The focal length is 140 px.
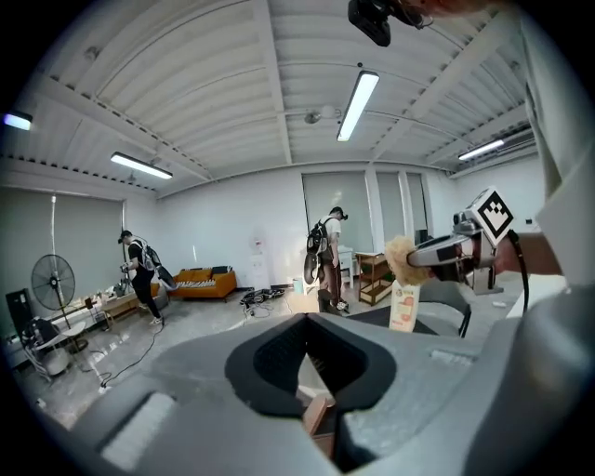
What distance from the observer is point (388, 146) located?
201.5 cm

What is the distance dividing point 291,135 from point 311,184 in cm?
114.7

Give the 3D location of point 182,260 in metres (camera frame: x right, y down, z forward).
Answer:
(-2.961, 0.504, 2.926)

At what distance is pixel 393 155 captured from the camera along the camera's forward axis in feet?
8.42

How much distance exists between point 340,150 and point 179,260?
15.031 ft

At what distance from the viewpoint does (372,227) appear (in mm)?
2971

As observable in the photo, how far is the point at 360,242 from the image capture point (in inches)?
119.05

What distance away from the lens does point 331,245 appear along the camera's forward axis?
1862 millimetres

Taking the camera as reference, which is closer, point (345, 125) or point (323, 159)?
point (345, 125)

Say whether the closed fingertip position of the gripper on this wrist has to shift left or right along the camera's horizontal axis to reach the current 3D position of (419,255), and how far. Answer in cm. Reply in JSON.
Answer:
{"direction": "right", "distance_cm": 18.3}

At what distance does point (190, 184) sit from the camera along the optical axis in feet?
8.72

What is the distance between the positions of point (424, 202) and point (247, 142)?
4.24m

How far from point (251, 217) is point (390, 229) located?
3.15 metres

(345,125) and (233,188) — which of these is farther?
(233,188)

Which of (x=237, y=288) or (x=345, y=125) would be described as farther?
(x=237, y=288)

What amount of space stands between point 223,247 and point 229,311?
4.683 ft

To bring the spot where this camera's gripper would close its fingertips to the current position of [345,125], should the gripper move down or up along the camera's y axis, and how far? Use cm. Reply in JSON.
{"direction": "up", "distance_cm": 152.0}

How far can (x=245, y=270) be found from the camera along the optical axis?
2960mm

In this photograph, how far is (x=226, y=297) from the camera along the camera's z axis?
269.0 cm

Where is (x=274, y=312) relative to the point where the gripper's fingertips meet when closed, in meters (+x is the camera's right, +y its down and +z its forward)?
(-0.407, 1.092, 1.956)

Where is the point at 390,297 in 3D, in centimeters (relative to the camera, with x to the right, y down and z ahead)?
(147.9, 94.0, 198.1)

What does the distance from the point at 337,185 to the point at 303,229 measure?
1.23 m

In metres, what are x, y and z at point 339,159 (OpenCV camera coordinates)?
(0.826, -1.690, 2.609)

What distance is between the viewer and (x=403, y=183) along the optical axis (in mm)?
2812

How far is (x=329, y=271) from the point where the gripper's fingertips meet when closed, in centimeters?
190.3
